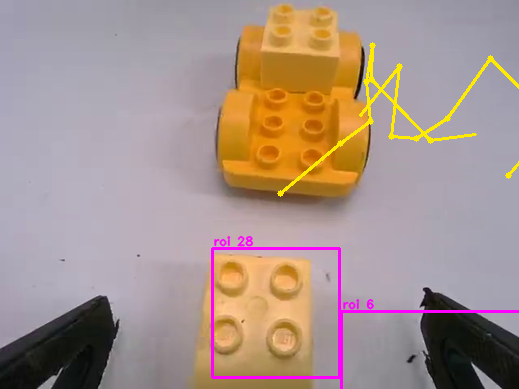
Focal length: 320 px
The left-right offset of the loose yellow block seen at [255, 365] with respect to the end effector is 0.3 centimeters to the left.
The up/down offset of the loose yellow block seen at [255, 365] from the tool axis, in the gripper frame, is 0.5 centimeters down.
